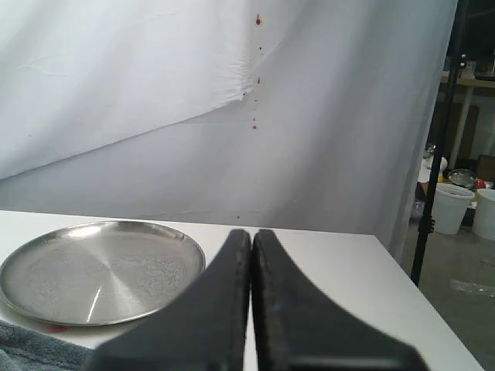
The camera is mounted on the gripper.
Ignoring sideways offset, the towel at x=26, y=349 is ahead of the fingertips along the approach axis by 187 mm.
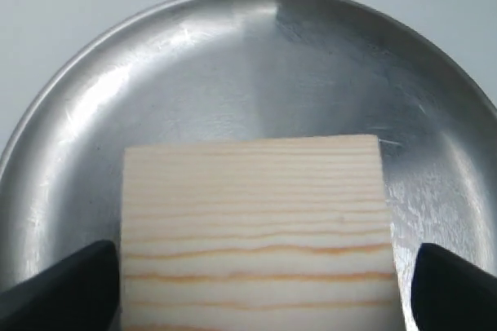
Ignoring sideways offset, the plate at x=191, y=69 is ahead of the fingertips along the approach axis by 128 mm.
